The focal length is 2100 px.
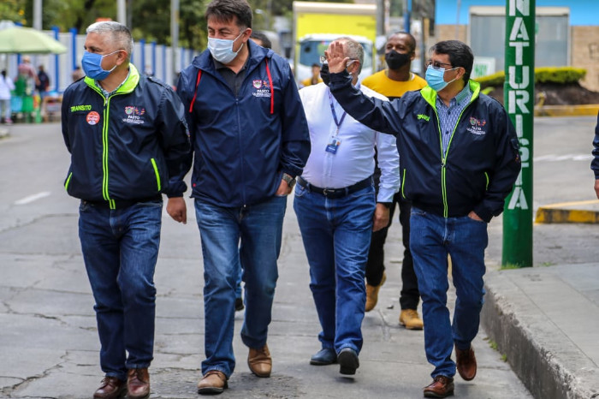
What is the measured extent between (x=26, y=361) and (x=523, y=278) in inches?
181

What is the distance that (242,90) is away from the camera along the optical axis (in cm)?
1103

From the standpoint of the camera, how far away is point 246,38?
1107 cm

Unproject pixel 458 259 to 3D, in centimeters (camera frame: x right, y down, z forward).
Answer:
(86, 33, 1141)

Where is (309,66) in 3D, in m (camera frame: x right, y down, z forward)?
(0.32, -4.38, 69.15)

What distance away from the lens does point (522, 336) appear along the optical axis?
12.3 m

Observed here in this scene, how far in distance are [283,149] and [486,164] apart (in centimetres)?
111

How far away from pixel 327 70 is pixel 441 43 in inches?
25.3

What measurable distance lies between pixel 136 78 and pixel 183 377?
2.01 meters

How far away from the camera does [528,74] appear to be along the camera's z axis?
16.4 m

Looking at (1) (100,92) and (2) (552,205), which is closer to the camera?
(1) (100,92)

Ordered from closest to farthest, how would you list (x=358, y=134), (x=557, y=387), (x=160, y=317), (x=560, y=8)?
1. (x=557, y=387)
2. (x=358, y=134)
3. (x=160, y=317)
4. (x=560, y=8)

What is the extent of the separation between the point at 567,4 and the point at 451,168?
5606cm

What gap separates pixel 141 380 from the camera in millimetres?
10661

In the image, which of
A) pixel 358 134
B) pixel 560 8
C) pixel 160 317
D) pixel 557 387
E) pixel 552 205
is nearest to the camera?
pixel 557 387

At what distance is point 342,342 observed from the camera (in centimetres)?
1182

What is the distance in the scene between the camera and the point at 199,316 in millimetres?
15546

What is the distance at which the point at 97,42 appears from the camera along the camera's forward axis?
414 inches

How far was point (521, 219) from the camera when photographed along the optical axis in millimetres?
16740

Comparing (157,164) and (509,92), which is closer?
(157,164)

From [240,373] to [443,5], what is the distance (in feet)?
181

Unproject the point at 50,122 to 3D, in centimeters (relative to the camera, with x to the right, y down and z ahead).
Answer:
(-801, -250, 6769)
